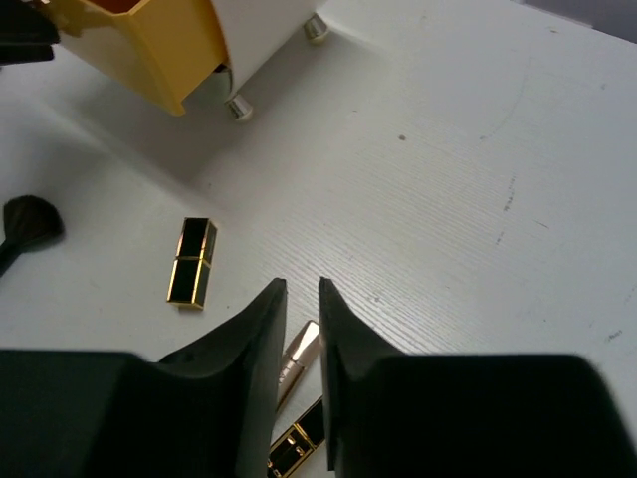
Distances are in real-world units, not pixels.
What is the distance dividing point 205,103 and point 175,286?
20.4 centimetres

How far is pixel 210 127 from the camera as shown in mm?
392

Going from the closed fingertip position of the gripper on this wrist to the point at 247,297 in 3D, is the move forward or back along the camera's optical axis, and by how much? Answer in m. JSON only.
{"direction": "forward", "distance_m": 0.174}

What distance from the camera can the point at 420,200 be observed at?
342 millimetres

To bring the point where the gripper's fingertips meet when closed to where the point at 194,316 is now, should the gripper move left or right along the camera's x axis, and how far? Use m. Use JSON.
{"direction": "left", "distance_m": 0.096}

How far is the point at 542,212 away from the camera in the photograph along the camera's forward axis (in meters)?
0.328

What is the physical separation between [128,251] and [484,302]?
307 millimetres

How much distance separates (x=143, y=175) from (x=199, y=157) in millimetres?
57

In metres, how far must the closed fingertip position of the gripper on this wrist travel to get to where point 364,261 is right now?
0.182

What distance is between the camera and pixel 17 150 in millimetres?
406

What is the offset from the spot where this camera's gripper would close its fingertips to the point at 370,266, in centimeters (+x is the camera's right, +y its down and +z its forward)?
(4.9, 0.1, 17.5)

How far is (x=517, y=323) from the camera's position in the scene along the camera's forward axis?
11.69 inches

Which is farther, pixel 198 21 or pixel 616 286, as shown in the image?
pixel 616 286

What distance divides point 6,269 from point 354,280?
31.8cm

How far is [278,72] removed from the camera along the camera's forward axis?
41.2cm

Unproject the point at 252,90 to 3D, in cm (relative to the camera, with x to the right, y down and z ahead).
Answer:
(-6.9, -16.2, 40.5)

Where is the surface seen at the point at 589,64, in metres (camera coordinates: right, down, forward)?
(0.267, -0.178, 0.380)

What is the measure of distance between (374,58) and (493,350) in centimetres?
30.7

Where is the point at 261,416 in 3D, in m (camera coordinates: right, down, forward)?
(-0.013, 0.037, 0.084)

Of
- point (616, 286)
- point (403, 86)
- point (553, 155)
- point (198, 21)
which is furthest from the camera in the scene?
point (403, 86)

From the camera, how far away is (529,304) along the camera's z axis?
0.989 feet

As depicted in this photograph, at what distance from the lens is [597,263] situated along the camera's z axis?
1.010 feet

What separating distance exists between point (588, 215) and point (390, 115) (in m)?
0.195

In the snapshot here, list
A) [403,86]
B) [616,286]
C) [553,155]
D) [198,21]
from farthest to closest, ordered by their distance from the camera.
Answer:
[403,86] → [553,155] → [616,286] → [198,21]

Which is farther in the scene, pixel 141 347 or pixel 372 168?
pixel 372 168

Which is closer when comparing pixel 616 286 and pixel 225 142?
pixel 616 286

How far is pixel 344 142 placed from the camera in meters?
0.371
